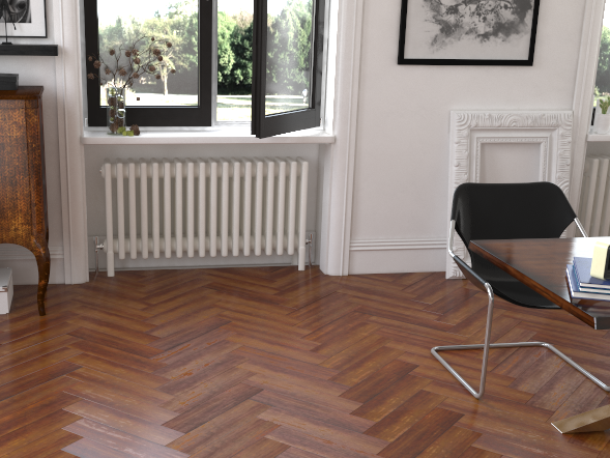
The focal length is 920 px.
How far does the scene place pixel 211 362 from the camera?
445 cm

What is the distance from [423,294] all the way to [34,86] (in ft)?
8.52

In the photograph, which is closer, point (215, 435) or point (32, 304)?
point (215, 435)

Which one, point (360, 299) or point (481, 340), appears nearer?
point (481, 340)

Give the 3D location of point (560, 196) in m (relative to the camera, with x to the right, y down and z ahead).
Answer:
(1.25, -0.15, 4.62)

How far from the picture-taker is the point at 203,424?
3769mm

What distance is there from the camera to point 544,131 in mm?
6084

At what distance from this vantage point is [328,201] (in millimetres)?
5910

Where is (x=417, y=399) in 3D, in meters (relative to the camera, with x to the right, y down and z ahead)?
(0.51, 0.77, 4.12)

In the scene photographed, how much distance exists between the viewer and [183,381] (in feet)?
13.8

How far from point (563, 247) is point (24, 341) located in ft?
8.74

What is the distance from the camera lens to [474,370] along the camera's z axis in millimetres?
4486

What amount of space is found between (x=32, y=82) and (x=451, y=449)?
10.6 ft

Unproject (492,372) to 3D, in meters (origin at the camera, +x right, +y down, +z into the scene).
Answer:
(0.91, 0.70, 4.47)

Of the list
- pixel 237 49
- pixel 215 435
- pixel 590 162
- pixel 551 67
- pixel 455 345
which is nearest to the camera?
pixel 215 435

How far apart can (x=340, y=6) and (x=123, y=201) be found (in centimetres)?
177

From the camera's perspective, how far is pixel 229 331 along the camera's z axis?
489cm

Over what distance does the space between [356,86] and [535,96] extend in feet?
3.94

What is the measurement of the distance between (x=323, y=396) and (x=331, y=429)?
337 millimetres

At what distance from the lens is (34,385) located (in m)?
4.08

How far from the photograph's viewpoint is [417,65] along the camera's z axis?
19.1 feet

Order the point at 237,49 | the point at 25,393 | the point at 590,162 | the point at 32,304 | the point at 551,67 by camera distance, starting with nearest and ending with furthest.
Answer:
the point at 25,393 < the point at 32,304 < the point at 551,67 < the point at 590,162 < the point at 237,49

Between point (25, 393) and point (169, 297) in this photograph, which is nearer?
point (25, 393)
